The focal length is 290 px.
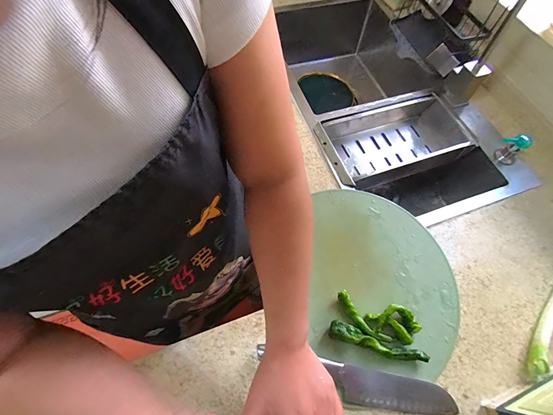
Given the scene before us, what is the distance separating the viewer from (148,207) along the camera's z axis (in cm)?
19.8

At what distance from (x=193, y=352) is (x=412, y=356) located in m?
0.33

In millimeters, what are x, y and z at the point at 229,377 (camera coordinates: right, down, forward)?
(-67, 244, 429)

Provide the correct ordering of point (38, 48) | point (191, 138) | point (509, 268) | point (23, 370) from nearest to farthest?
1. point (38, 48)
2. point (191, 138)
3. point (23, 370)
4. point (509, 268)

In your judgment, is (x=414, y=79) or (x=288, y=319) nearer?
(x=288, y=319)

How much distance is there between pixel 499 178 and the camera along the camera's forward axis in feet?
2.05

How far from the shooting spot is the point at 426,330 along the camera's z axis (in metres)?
0.46

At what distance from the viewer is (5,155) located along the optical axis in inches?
5.83

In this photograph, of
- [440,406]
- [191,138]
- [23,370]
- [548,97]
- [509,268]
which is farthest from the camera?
[548,97]

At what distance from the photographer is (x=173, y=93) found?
0.18 metres

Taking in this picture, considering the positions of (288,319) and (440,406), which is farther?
(440,406)

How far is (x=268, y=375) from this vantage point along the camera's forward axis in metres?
0.32

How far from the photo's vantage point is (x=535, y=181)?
58.4 centimetres

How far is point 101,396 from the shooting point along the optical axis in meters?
0.28

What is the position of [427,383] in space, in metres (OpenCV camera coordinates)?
(0.221, 0.256, 0.422)

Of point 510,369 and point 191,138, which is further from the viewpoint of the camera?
point 510,369

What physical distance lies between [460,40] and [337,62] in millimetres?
476

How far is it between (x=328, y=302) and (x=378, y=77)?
2.601 ft

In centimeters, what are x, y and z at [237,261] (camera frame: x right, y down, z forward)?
(-5.8, 8.1, 44.4)

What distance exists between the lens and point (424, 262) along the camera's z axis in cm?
51.0

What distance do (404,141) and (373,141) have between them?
78 millimetres

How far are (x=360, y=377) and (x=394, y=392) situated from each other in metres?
0.05

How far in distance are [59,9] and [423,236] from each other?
0.56 meters
